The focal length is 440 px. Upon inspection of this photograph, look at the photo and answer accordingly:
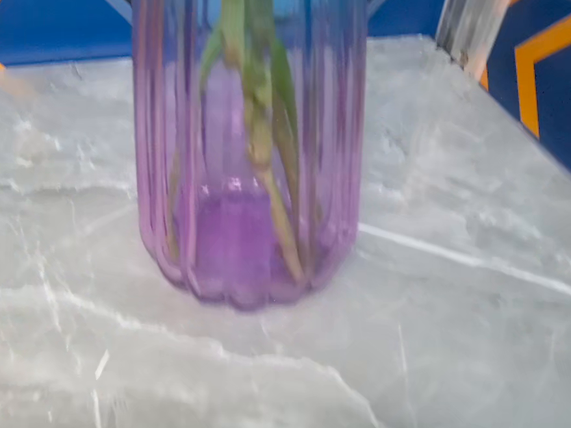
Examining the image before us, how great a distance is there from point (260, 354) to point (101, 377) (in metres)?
0.069

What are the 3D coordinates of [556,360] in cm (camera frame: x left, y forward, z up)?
(-11.4, 20.0, -6.0)

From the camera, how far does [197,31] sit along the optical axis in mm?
144

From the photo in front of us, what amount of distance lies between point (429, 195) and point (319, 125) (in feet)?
0.424

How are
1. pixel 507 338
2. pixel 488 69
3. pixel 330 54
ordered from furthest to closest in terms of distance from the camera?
pixel 488 69 → pixel 507 338 → pixel 330 54

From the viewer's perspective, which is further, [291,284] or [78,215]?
[78,215]

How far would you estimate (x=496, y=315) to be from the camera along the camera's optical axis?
8.45 inches

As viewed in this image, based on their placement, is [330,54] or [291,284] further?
[291,284]

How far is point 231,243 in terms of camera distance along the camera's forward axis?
0.180 meters

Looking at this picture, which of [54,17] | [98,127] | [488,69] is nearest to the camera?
[98,127]

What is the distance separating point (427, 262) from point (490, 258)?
34mm

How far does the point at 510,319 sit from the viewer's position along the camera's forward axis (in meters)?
0.214

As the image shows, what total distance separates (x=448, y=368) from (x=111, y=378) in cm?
14.3

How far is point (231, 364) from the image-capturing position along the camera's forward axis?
18.2cm

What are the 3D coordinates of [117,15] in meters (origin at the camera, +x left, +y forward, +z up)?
(0.159, 0.411, 0.173)

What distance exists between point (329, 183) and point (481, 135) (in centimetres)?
19.0

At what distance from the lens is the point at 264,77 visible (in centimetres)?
15.3

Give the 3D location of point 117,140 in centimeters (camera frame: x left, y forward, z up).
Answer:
(11.8, 29.8, 4.7)

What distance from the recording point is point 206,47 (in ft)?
0.481

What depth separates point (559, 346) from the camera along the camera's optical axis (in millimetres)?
205

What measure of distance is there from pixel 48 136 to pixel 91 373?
190 millimetres

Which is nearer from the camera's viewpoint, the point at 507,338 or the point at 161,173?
the point at 161,173

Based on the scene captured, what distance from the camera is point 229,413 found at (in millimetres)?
167
